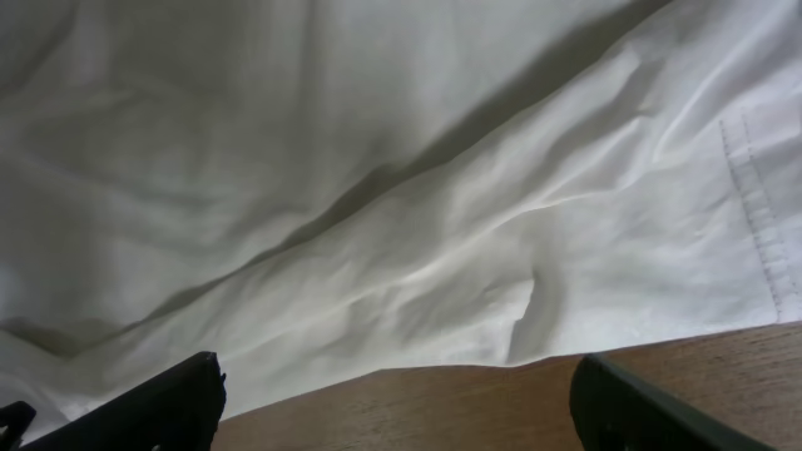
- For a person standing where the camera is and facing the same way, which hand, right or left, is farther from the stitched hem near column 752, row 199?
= left
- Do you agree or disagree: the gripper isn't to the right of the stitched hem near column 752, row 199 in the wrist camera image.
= agree
